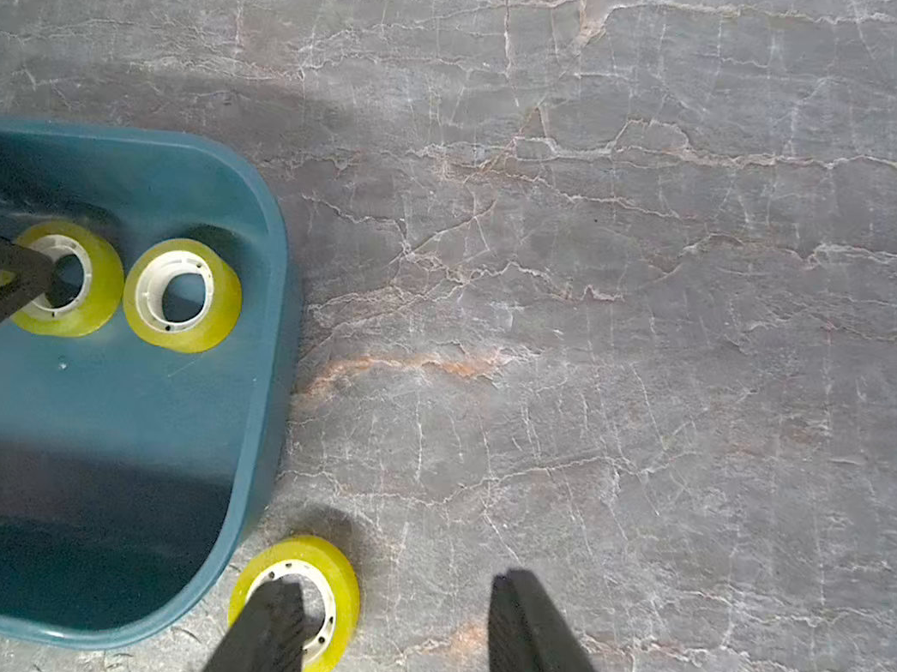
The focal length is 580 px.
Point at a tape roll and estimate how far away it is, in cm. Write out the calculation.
Pixel: (182, 256)
Edge pixels: (127, 281), (240, 309)
Apparent size = √((240 - 127)² + (309 - 281)²) = 116 px
Physical size ≈ 5.1 cm
Depth = focal length · physical size / apparent size = 580 · 5.1 / 116 = 25.5 cm
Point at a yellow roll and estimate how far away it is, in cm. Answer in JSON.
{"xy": [297, 560], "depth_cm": 22.4}
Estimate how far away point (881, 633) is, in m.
0.213
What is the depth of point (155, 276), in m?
0.258
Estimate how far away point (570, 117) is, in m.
0.271
